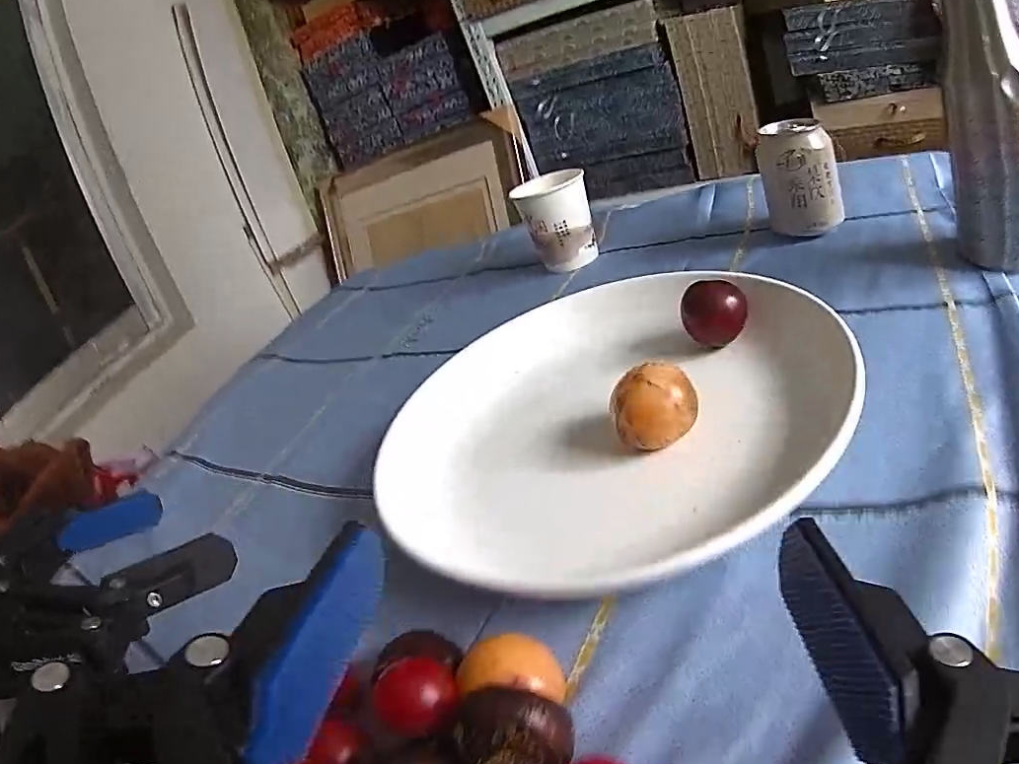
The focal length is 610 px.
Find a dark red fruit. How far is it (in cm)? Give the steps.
Location: (713, 312)
Endpoints: (714, 279), (714, 349)
Span in pixels = 349 - 279 = 70 px
Physical span: about 4.1 cm
Distance from the camera = focal length * physical span / span in pixels = 610 * 4.1 / 70 = 35.7 cm
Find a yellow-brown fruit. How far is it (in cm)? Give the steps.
Location: (652, 421)
Endpoints: (614, 425), (694, 385)
Span in pixels = sqrt((694 - 614)^2 + (425 - 385)^2) = 89 px
Physical span: about 4.3 cm
Distance from the camera = focal length * physical span / span in pixels = 610 * 4.3 / 89 = 29.5 cm
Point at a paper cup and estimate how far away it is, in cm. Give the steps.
Location: (558, 219)
Endpoints: (530, 237), (590, 207)
Span in pixels = sqrt((590 - 530)^2 + (237 - 207)^2) = 67 px
Physical span: about 6.1 cm
Distance from the camera = focal length * physical span / span in pixels = 610 * 6.1 / 67 = 55.5 cm
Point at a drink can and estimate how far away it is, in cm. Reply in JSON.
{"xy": [797, 176], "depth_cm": 43.5}
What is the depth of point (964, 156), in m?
0.324
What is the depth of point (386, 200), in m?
1.495
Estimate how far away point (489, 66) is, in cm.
132.9
